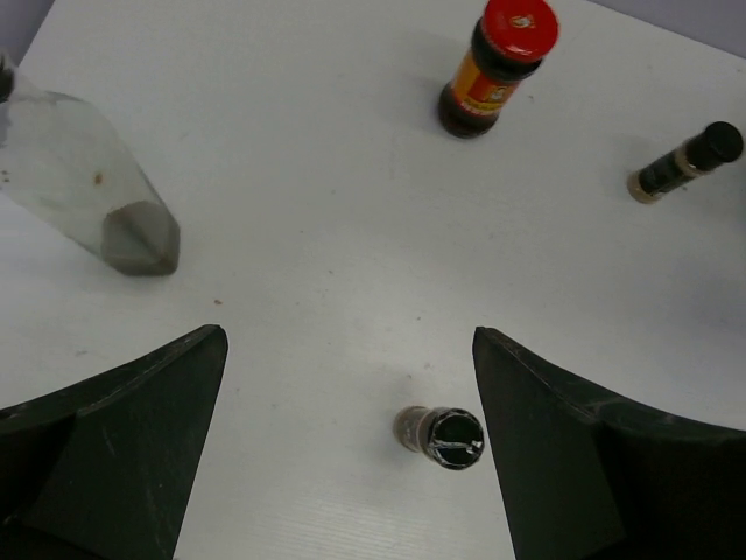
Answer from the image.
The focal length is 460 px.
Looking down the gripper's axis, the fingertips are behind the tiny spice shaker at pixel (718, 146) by 0.280 m.
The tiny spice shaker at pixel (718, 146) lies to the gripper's right.
